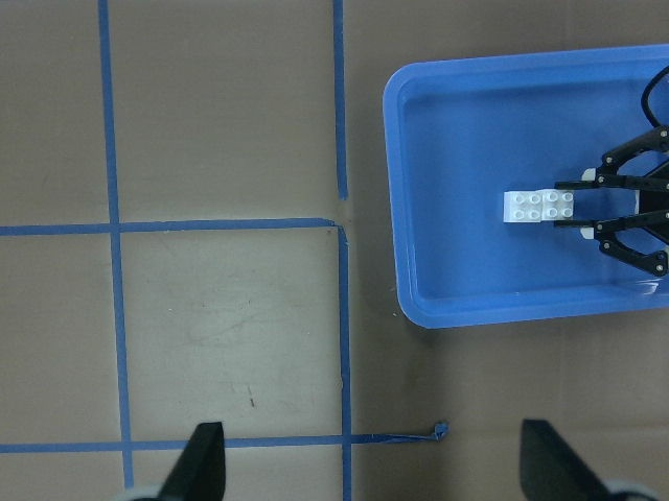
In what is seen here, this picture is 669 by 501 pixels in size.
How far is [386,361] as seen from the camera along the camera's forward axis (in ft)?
1.727

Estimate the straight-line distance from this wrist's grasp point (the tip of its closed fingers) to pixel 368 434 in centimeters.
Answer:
39.9

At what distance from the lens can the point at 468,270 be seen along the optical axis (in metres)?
0.520

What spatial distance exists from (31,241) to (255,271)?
0.237 m

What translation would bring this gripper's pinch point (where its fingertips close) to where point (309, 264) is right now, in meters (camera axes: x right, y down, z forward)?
(-0.041, -0.045, 0.357)

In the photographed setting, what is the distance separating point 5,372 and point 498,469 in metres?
0.547

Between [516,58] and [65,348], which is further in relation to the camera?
[65,348]

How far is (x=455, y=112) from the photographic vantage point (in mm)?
506

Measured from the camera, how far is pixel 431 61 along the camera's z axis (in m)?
0.503

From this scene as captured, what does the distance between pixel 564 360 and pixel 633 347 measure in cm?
7.8

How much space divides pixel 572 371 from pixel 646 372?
0.083m

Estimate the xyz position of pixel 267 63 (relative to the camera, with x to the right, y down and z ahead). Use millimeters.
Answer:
(-72, -196, 500)

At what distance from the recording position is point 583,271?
522 millimetres

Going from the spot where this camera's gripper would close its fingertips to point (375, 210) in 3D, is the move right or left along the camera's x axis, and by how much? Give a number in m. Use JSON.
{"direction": "right", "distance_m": 0.028}

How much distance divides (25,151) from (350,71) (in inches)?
13.70

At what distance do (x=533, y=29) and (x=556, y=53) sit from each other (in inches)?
1.99

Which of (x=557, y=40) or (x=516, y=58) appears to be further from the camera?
(x=557, y=40)

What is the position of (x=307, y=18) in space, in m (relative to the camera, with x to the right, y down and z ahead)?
(-0.030, -0.241, 0.498)

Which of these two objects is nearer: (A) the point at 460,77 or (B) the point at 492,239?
(A) the point at 460,77

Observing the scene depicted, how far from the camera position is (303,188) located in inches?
20.11

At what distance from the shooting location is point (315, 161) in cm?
50.9

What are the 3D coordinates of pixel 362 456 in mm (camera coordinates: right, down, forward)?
(28, 225, 534)

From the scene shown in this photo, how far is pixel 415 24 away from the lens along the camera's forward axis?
500mm

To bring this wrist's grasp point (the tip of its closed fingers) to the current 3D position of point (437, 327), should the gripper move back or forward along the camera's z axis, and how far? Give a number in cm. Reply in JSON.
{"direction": "forward", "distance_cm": 33.4}

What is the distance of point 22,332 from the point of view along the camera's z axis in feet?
1.693
